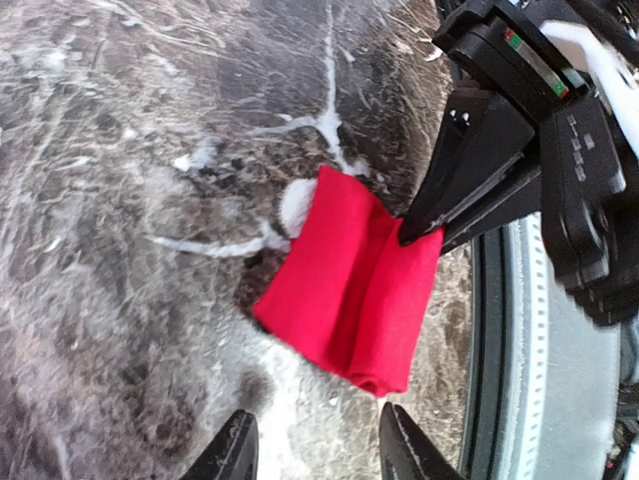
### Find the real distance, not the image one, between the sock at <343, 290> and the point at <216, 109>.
0.09 m or so.

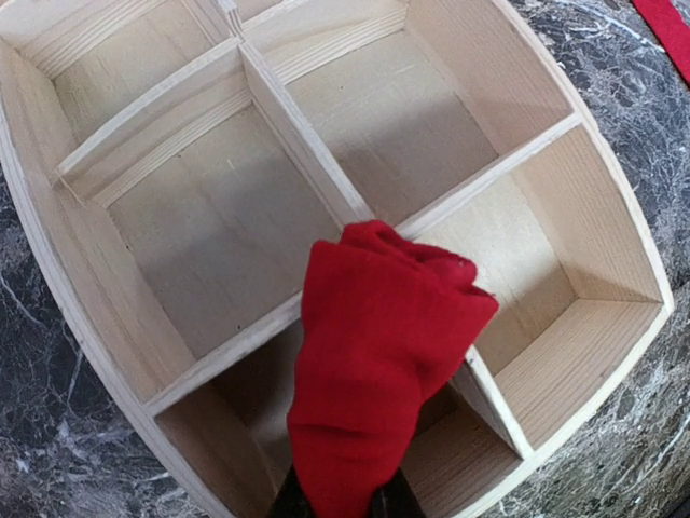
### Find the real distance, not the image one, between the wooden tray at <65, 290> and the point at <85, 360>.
0.07 m or so.

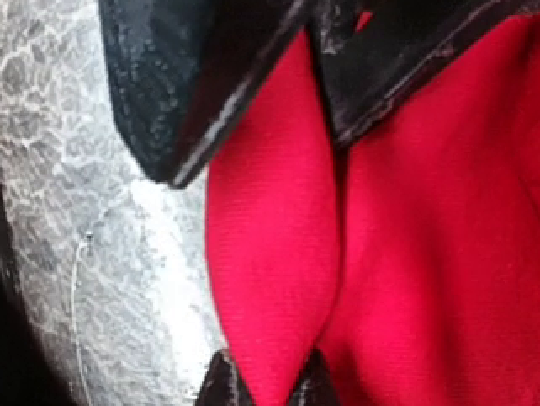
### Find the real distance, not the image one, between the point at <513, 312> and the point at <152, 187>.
0.06 m or so.

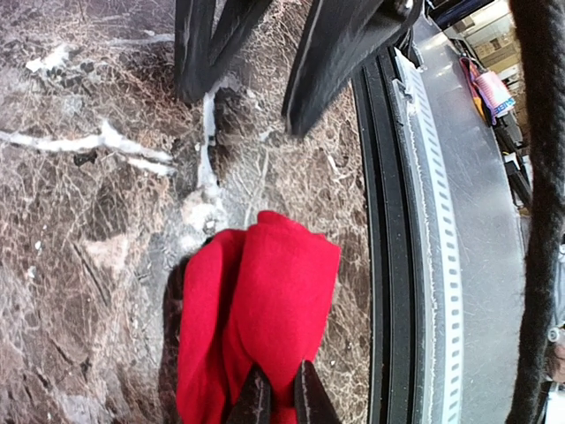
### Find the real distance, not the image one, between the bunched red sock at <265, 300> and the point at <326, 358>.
0.06 m or so.

